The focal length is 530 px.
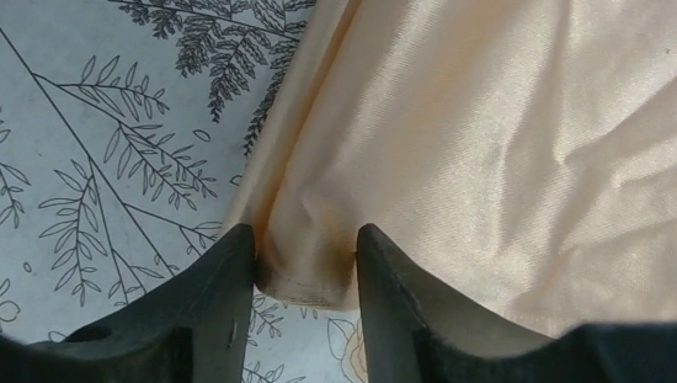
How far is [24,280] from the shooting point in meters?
0.140

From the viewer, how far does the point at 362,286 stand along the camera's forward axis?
13.5cm

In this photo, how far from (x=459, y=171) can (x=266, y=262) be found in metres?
0.066

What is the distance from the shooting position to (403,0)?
0.143m

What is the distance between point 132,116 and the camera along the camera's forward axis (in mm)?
137

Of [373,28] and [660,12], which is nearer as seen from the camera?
[373,28]

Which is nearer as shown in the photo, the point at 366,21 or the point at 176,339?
the point at 176,339

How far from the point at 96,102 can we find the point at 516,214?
133 millimetres

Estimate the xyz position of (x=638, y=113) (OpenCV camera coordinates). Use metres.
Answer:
(0.101, -0.026, 0.184)

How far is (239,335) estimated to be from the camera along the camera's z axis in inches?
4.56

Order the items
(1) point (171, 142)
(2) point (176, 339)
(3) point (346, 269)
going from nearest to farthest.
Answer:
1. (2) point (176, 339)
2. (1) point (171, 142)
3. (3) point (346, 269)

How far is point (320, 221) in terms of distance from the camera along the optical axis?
15.5 centimetres

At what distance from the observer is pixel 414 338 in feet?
0.245

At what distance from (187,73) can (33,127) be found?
41 millimetres

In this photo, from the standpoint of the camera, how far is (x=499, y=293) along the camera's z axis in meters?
0.185

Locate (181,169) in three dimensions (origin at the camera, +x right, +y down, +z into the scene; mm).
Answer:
(-43, -6, 145)

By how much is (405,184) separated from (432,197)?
11 millimetres

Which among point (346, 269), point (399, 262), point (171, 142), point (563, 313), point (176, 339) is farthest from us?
point (563, 313)

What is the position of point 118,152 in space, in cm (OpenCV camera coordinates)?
(-5.9, -1.1, 13.9)

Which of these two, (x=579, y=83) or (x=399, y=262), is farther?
(x=579, y=83)

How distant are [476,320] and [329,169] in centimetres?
7.8

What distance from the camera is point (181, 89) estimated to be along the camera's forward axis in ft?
0.456

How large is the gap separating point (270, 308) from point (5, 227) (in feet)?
0.255
